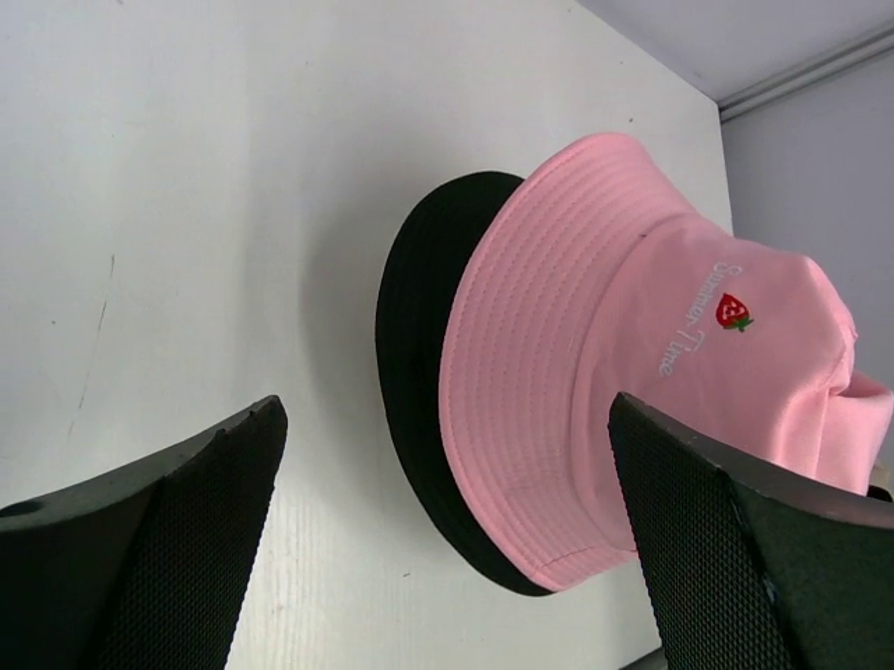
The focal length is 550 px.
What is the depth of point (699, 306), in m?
0.221
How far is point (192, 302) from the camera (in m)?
0.306
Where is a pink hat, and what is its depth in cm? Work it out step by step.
Location: (657, 351)
Opposite edges: (439, 407), (828, 282)
Size in pixels = sqrt((828 - 439)**2 + (407 - 282)**2) = 409 px
Actual size ~ 17.5 cm
Distance = focal length * actual size / size in pixels = 550 * 17.5 / 409 = 23.5 cm
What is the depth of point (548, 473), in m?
0.260
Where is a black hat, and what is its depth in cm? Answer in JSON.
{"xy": [421, 337], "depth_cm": 28.4}
